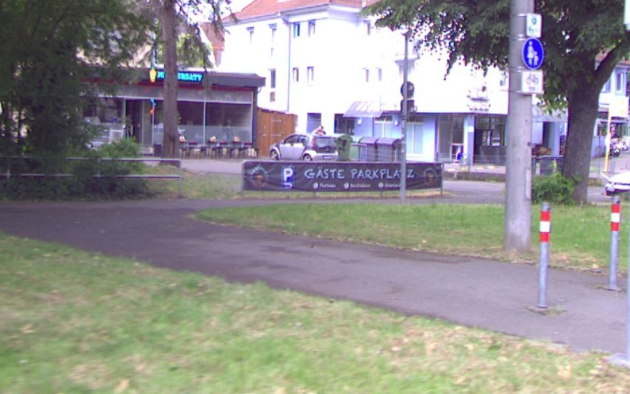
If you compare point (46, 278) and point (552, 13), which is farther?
point (552, 13)

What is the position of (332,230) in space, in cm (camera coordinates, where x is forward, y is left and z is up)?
(1292, -25, -51)

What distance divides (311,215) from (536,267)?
223 inches

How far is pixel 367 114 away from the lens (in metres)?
49.3

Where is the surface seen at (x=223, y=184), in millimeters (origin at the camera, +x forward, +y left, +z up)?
(24057, 2843, 360)

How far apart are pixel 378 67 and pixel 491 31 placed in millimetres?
29429

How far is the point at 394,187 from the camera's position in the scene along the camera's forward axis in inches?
939

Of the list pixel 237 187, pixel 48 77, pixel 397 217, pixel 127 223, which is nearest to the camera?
pixel 127 223

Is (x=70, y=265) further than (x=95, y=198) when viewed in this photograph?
No

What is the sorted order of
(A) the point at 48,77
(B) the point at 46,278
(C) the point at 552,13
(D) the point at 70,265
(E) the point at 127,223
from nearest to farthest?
(B) the point at 46,278
(D) the point at 70,265
(E) the point at 127,223
(A) the point at 48,77
(C) the point at 552,13

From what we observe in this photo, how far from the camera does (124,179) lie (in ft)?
63.9

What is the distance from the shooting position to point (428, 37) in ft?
69.2

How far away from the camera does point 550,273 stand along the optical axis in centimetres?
931

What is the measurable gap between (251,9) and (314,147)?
68.6ft

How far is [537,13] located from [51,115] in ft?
38.9

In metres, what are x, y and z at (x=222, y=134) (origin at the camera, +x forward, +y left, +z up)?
(38.96, 4.67, 3.00)

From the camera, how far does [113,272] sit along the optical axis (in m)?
7.93

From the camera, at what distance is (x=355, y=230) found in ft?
42.1

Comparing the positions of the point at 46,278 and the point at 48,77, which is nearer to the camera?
the point at 46,278

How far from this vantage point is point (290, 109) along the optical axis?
50891mm

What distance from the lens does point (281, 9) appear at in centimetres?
4996

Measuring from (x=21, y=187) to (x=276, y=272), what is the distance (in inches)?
442

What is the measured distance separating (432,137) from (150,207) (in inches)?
1208
